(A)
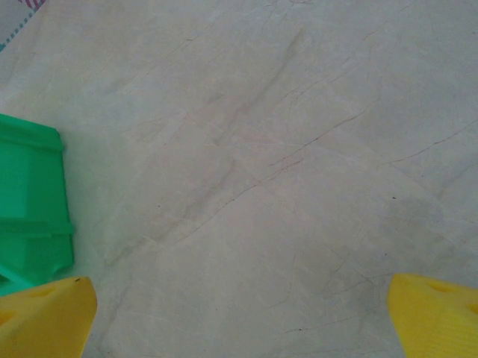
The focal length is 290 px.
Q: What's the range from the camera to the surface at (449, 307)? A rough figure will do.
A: 0.07 m
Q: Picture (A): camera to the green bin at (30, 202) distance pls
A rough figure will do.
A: 0.26 m
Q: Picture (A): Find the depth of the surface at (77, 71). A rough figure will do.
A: 0.31 m
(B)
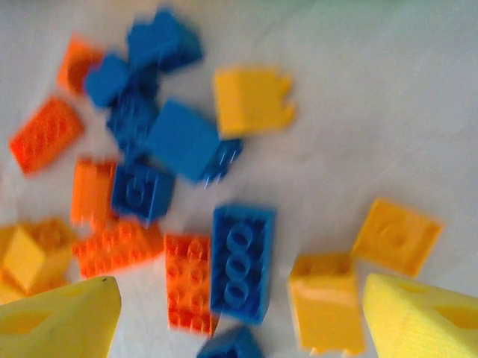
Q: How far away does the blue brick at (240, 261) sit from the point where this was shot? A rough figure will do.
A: 0.17 m
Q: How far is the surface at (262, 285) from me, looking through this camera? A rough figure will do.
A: 0.16 m
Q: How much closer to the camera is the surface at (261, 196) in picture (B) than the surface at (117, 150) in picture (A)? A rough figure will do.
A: 0.09 m
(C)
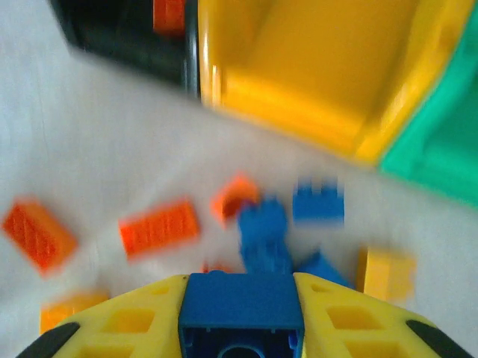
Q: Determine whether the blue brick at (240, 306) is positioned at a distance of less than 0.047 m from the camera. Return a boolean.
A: False
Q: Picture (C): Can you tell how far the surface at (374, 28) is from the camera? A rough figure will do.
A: 0.20 m
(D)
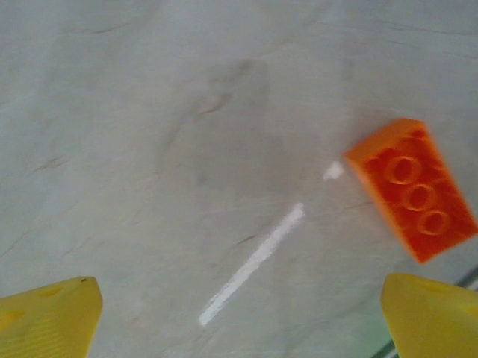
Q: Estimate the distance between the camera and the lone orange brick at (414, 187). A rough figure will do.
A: 0.13 m
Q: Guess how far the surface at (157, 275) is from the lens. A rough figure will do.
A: 0.17 m
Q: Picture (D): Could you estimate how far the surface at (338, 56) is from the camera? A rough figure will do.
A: 0.13 m
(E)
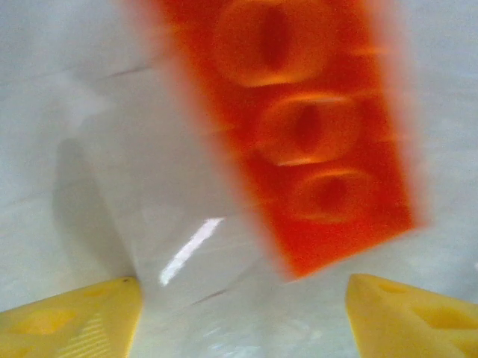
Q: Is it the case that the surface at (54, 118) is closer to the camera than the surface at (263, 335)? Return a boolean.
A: True
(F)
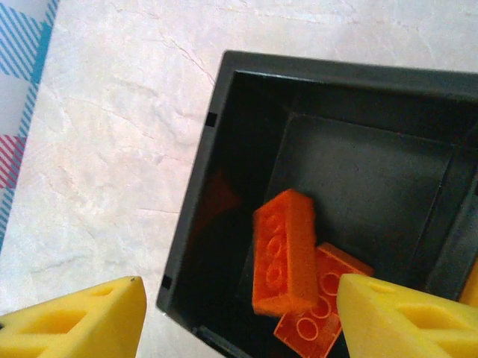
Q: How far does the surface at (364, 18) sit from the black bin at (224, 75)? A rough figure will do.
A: 0.11 m
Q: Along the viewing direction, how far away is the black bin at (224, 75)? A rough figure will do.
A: 0.14 m
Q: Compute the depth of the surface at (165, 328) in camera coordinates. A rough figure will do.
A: 0.26 m
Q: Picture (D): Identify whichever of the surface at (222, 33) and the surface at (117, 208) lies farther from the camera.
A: The surface at (117, 208)
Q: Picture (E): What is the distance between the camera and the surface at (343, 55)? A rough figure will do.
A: 0.07 m
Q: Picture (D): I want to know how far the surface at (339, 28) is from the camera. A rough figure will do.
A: 0.13 m
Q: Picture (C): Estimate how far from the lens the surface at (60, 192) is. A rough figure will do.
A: 0.27 m
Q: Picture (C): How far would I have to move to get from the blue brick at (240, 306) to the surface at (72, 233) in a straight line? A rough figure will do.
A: 0.24 m
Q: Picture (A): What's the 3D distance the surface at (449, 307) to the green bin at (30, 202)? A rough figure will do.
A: 0.30 m
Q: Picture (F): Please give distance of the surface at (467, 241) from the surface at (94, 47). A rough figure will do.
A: 0.38 m
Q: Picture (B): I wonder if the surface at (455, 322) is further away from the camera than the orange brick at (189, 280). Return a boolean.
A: False
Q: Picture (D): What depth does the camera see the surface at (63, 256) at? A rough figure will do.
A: 0.17 m
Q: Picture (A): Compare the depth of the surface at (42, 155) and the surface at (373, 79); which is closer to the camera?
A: The surface at (373, 79)
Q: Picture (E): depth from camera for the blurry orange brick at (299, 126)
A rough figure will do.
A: 0.07 m
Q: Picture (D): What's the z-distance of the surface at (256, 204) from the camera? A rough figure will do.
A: 0.16 m
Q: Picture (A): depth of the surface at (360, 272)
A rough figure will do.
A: 0.16 m
